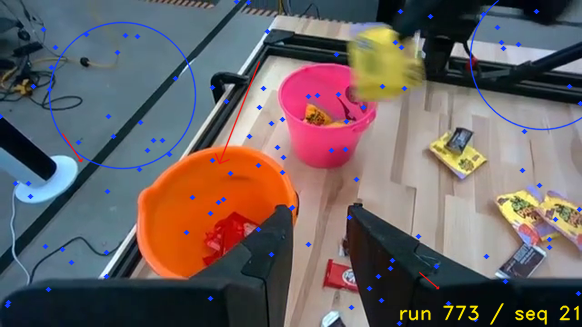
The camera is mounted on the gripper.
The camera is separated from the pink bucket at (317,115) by 19.5 inches.
